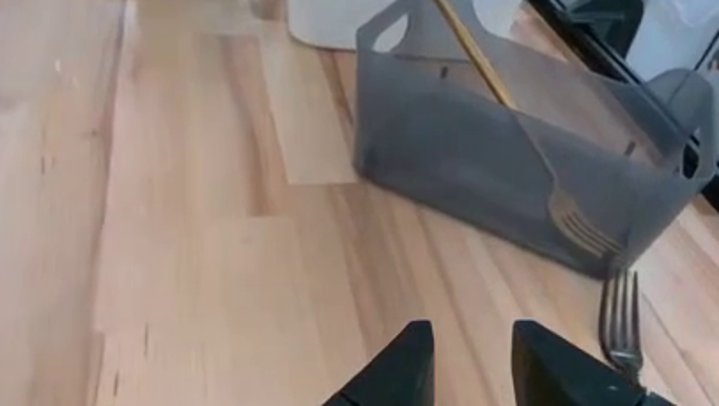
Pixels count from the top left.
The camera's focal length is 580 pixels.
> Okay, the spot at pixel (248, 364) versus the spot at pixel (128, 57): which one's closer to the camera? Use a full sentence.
From the camera's viewpoint, the closer of the spot at pixel (248, 364) and the spot at pixel (128, 57) is the spot at pixel (248, 364).
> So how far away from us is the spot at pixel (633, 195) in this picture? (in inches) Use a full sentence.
The camera is separated from the spot at pixel (633, 195) by 10.9 inches.
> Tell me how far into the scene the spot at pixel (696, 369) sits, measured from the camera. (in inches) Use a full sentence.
The distance between the lens and the spot at pixel (696, 369) is 10.7 inches.
